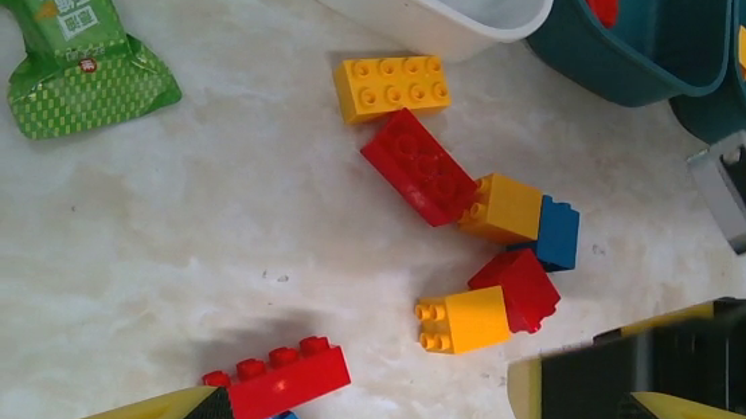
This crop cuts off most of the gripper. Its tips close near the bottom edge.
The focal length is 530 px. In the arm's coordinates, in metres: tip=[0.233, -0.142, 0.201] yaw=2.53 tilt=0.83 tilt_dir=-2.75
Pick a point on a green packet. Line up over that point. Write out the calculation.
Green packet: pixel (81, 38)
Where the gripper would land: (222, 365)
Error right in the picture ≈ -0.076 m
Error up in the picture ≈ 0.140 m
Picture right, in the arm's axes = (cos(yaw), sin(yaw)) = (cos(2.53), sin(2.53)) = (-0.819, 0.574)
Picture up, in the arm's axes = (-sin(yaw), cos(yaw)) = (-0.574, -0.819)
Move = error right × picture right + error up × picture up = -0.076 × (-0.819, 0.574) + 0.140 × (-0.574, -0.819) = (-0.018, -0.158) m
New position = tip + move = (0.233, -0.142) + (-0.018, -0.158) = (0.215, -0.300) m
Length of the move = √((-0.018)² + (-0.158)²) = 0.159 m
Lined up before the move (within 0.02 m)? 0.159 ≥ 0.02, so no
